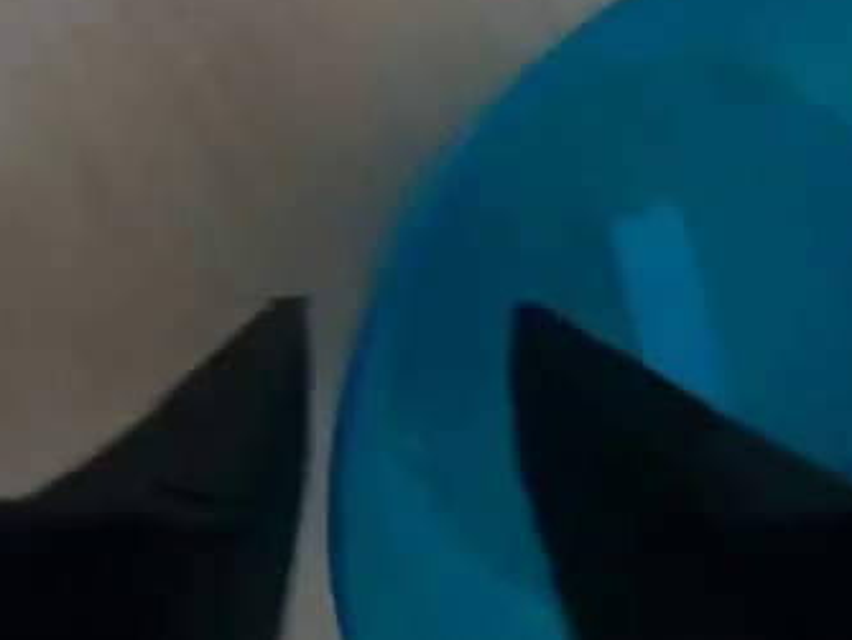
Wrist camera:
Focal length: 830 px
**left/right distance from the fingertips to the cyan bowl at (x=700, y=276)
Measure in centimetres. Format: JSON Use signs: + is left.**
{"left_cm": -5.0}

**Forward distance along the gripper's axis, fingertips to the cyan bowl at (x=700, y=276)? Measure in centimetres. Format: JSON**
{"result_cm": 2.3}

